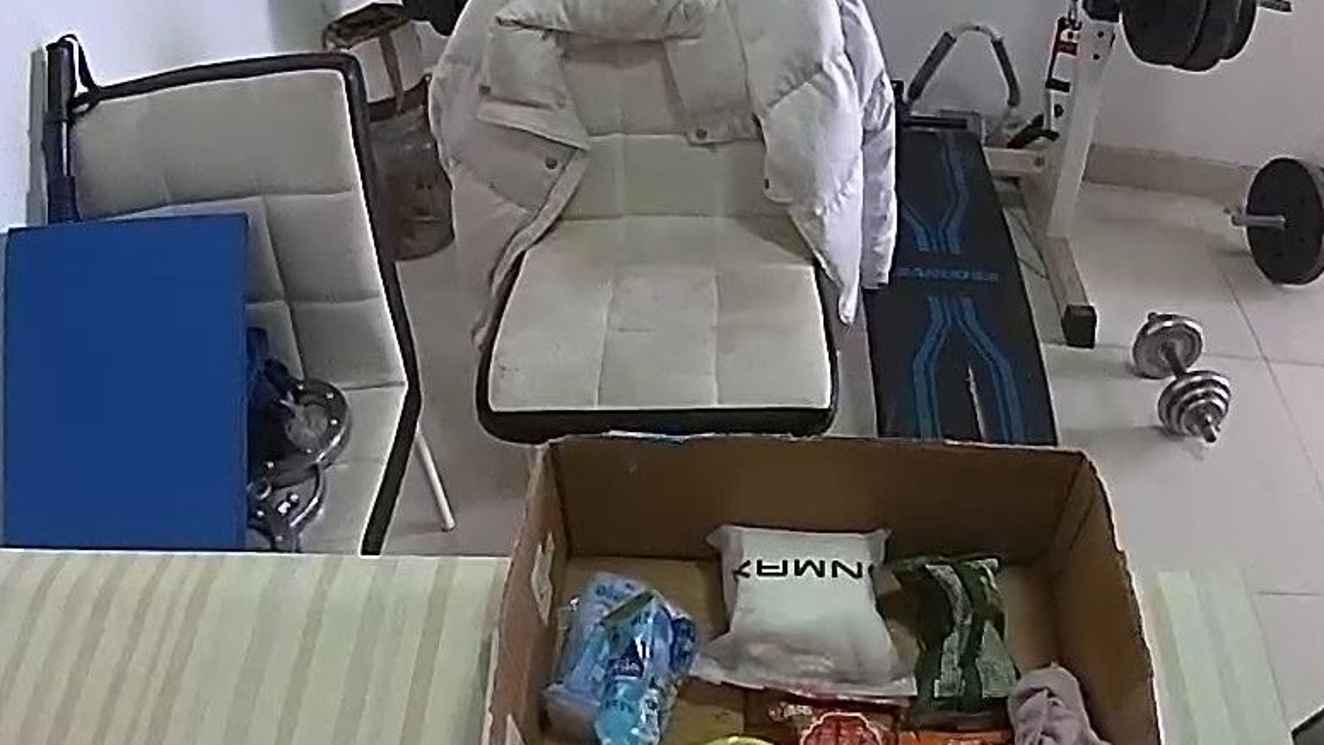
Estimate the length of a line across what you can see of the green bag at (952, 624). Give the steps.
True size ≈ 9.6 cm
Opposite edges: (939, 557), (969, 713)
Apparent size = √((969 − 939)² + (713 − 557)²) = 159 px
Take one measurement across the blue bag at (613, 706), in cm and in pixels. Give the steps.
True size ≈ 6.9 cm
Opposite edges: (553, 681), (665, 728)
Apparent size = √((665 − 553)² + (728 − 681)²) = 121 px
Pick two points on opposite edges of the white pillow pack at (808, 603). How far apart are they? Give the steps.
True size ≈ 9.8 cm
Opposite edges: (802, 693), (813, 531)
Apparent size = √((813 − 802)² + (693 − 531)²) = 162 px
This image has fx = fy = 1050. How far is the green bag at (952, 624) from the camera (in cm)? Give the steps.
Distance from the camera = focal length × true size ÷ apparent size = 1050 × 9.6 ÷ 159 = 63.4 cm
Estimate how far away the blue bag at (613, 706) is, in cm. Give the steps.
Distance from the camera = focal length × true size ÷ apparent size = 1050 × 6.9 ÷ 121 = 59.9 cm
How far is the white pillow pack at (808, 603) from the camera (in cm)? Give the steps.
Distance from the camera = focal length × true size ÷ apparent size = 1050 × 9.8 ÷ 162 = 63.5 cm
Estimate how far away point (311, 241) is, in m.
1.119
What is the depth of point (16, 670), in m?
0.647
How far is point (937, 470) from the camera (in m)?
0.624
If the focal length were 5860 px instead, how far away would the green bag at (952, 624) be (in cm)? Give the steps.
Distance from the camera = focal length × true size ÷ apparent size = 5860 × 9.6 ÷ 159 = 353.8 cm
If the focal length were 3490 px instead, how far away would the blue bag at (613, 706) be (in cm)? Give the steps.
Distance from the camera = focal length × true size ÷ apparent size = 3490 × 6.9 ÷ 121 = 199.0 cm
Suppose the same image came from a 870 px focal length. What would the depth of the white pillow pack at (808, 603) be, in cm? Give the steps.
Distance from the camera = focal length × true size ÷ apparent size = 870 × 9.8 ÷ 162 = 52.6 cm
